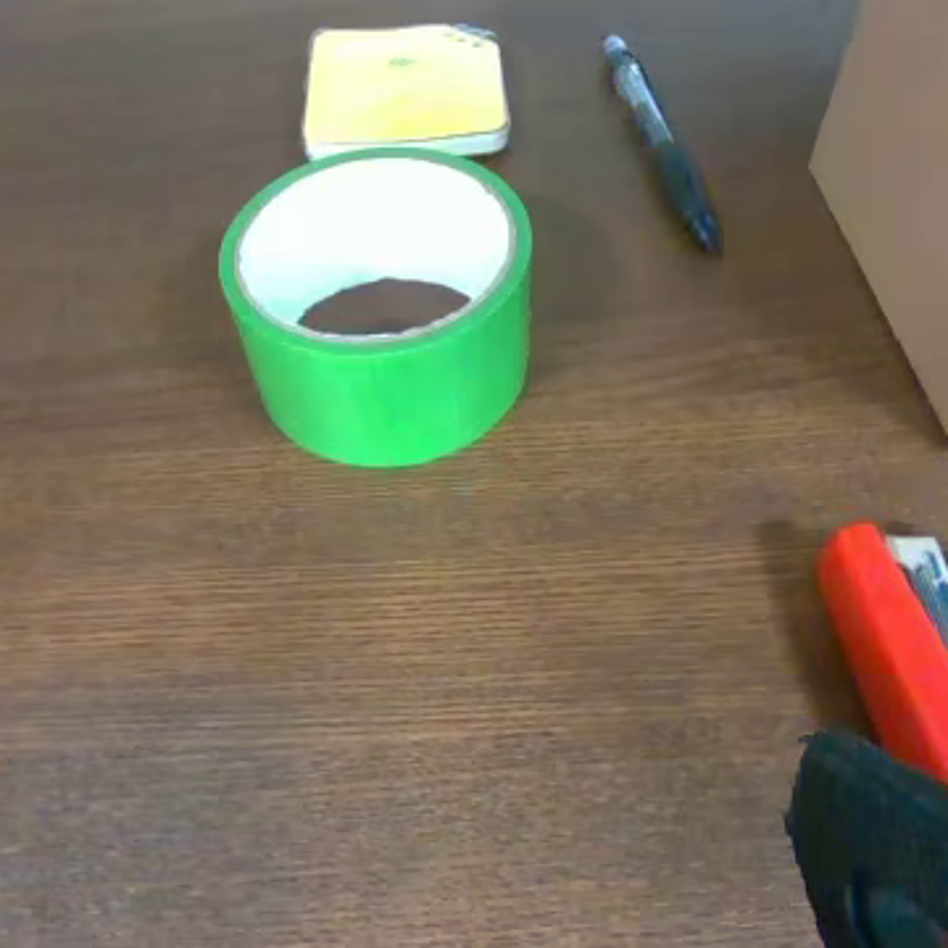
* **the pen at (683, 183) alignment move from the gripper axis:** 10.6 centimetres to the right, 3.2 centimetres up
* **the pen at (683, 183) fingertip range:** 27.6 centimetres
